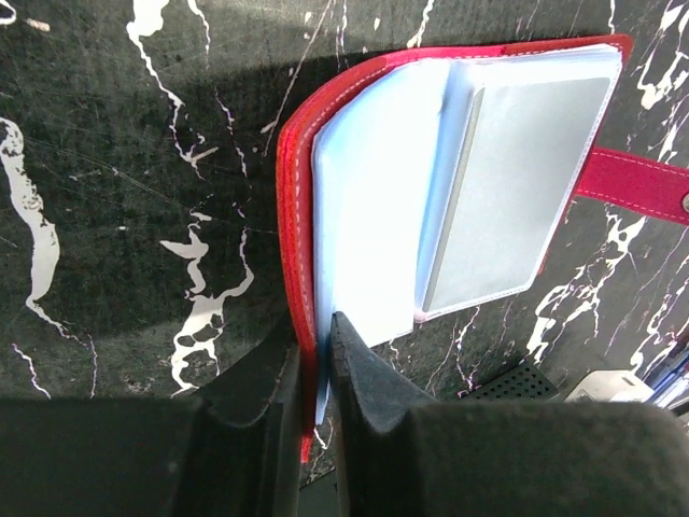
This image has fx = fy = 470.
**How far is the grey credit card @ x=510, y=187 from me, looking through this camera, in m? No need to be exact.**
The grey credit card @ x=510, y=187 sits 0.16 m from the camera.

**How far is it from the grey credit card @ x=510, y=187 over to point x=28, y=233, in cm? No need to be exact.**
Measured point to point, the grey credit card @ x=510, y=187 and point x=28, y=233 are 14 cm apart.

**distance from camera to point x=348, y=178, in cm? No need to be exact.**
The z-distance from the camera to point x=348, y=178 is 12 cm.

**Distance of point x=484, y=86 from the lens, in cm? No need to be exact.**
In this image, the depth of point x=484, y=86 is roughly 13 cm.

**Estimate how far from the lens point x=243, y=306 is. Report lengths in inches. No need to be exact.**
The camera is separated from point x=243, y=306 by 6 in.

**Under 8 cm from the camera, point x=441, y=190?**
no

